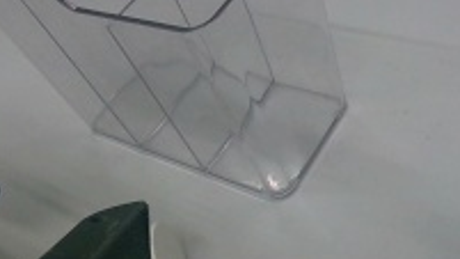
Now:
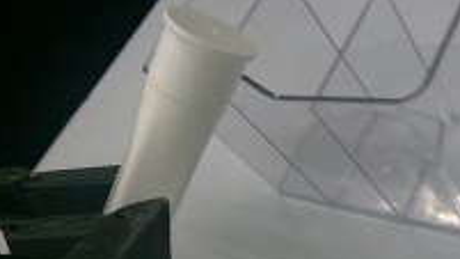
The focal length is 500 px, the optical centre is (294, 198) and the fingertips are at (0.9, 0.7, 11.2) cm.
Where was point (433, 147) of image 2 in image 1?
[242, 107]
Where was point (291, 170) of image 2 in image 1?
[107, 112]
